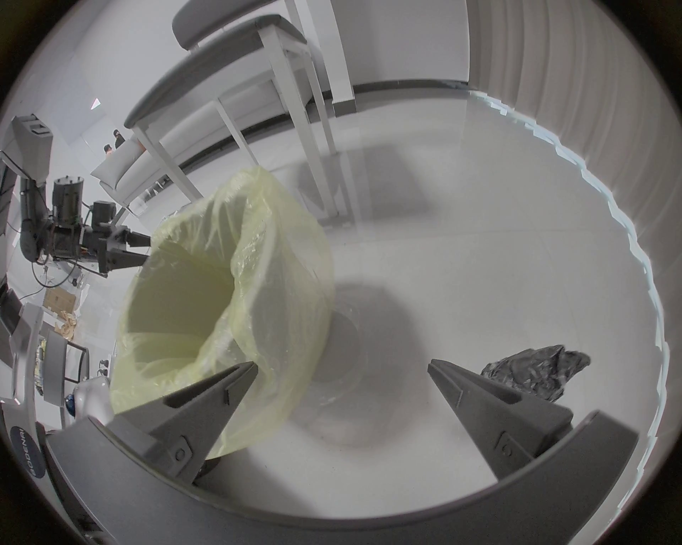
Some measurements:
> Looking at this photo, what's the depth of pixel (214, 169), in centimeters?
98.8 cm
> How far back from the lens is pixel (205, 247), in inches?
8.1 in
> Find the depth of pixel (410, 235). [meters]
0.386 m
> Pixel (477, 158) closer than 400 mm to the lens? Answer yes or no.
No
